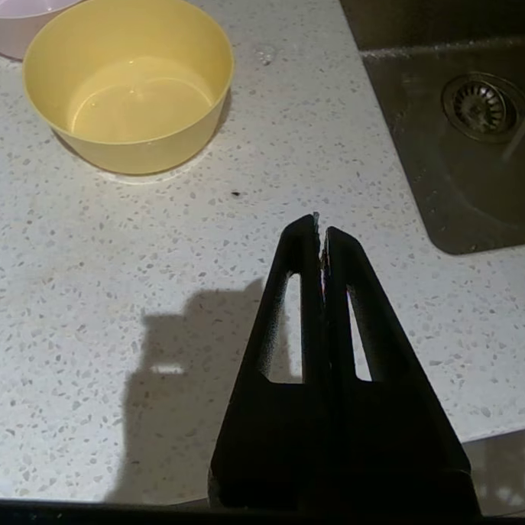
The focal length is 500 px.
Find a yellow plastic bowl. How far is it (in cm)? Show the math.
Pixel: (128, 81)
Endpoints: (68, 10), (204, 146)
Span in the image = sqrt((204 - 68)^2 + (146 - 10)^2) = 192 px
Actual span: about 12.1 cm
Depth = focal length * actual span / span in the image = 500 * 12.1 / 192 = 31.5 cm
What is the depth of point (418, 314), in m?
0.28
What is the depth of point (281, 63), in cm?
36.1
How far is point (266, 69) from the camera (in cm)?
35.8
